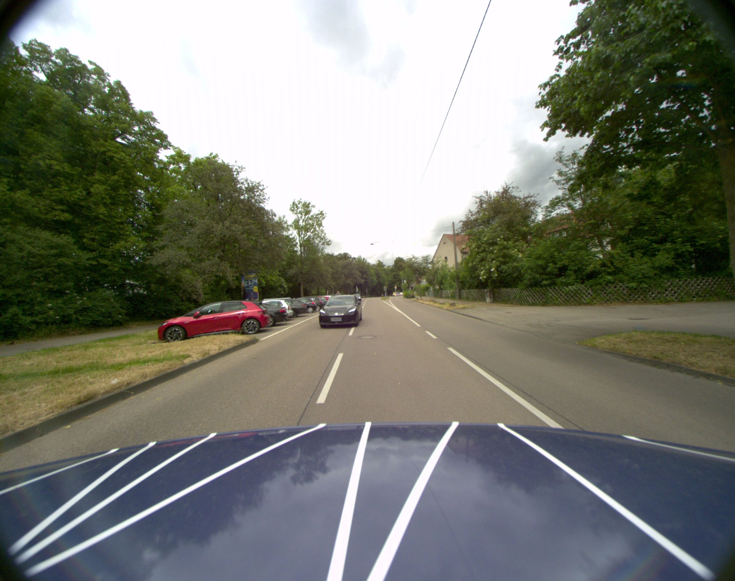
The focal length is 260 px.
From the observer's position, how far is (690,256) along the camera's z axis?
13.0 m

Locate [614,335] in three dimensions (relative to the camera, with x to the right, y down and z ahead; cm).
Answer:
(732, 125, 770)

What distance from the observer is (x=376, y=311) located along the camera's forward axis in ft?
76.1

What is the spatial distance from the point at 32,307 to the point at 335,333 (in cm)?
1397

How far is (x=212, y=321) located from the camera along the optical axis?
1055cm

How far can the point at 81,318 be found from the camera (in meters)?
13.5

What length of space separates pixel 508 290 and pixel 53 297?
26641 mm

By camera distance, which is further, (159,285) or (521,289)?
(159,285)

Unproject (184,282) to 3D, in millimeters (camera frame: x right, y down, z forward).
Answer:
(-15666, -910, 21885)

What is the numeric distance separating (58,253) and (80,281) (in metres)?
2.61

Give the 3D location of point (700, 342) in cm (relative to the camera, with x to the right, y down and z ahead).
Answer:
(758, 112, 590)

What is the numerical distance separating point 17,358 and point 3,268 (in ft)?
20.2

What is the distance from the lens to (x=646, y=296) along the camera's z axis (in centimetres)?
1332

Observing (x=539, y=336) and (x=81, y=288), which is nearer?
(x=539, y=336)

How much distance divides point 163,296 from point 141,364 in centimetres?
1642

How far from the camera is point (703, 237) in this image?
12.3m

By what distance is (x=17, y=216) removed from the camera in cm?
1213

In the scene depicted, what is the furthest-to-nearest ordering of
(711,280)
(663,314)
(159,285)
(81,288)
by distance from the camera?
(159,285) > (81,288) > (711,280) > (663,314)

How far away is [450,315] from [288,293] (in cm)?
3237

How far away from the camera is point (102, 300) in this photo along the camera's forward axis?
48.2 ft

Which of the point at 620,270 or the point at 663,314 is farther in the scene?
the point at 620,270

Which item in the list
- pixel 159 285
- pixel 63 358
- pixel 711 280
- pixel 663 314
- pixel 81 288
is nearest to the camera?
pixel 63 358

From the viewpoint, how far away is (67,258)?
12.9m
